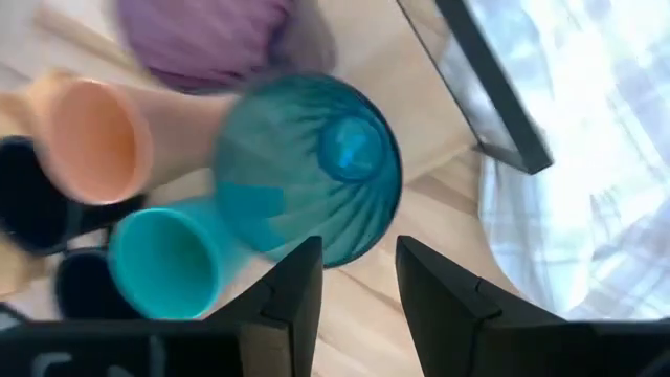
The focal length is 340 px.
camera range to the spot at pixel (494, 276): 35.2cm
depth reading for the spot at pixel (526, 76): 28.1cm
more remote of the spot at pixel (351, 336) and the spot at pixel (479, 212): the spot at pixel (351, 336)
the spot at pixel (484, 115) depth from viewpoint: 28.4cm
